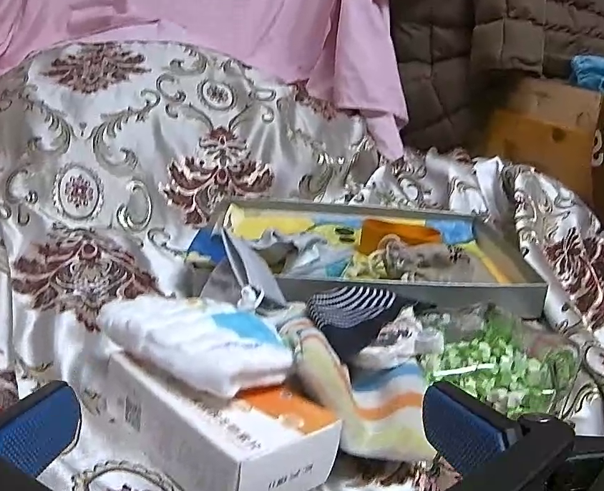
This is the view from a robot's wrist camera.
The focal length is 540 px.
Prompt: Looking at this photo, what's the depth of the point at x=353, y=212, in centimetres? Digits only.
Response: 74

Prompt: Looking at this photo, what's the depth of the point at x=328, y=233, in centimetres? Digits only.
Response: 70

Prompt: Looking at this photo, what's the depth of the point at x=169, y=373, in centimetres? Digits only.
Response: 30

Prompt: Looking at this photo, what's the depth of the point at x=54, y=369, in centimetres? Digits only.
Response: 33

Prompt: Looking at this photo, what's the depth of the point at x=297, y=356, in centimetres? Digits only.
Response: 31

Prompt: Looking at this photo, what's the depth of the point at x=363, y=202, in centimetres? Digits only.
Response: 77

